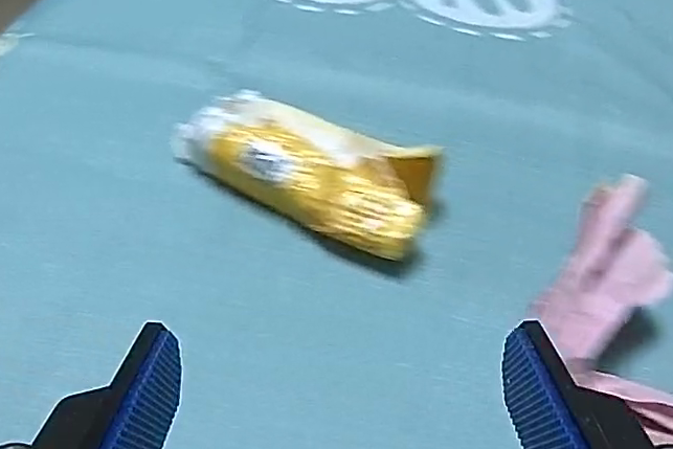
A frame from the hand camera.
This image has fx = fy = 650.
1. Should the torn pink paper scrap be slid right or left to be centred horizontally, assuming the camera doesn't move?
Left.
2. Keeping the crumpled yellow snack wrapper where it is, which way must the torn pink paper scrap be moved to reach it, right or left?
Left.
3. Is the crumpled yellow snack wrapper down or up from the torn pink paper scrap, going by the image?
Up.
